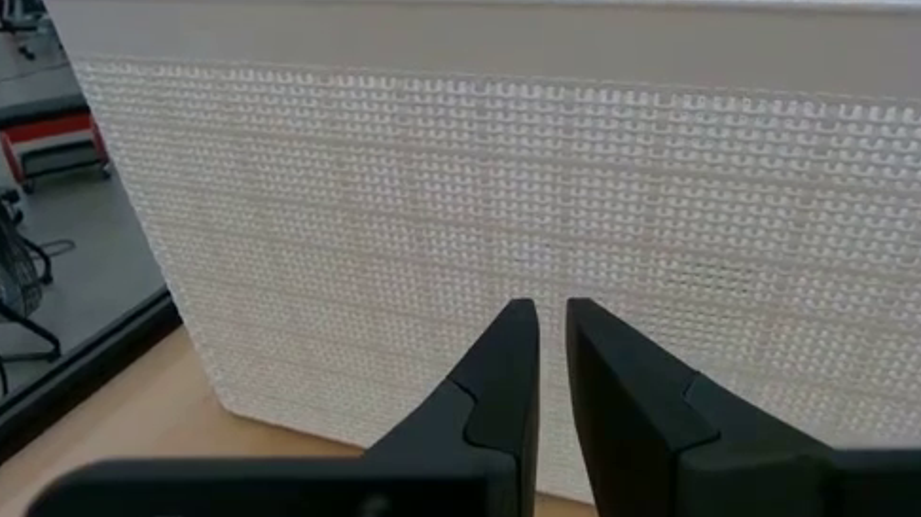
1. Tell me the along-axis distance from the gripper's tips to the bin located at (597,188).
The along-axis distance from the fingertips to the bin works out to 7.8 cm.
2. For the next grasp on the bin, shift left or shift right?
Compared with the jaws, the bin is off to the right.
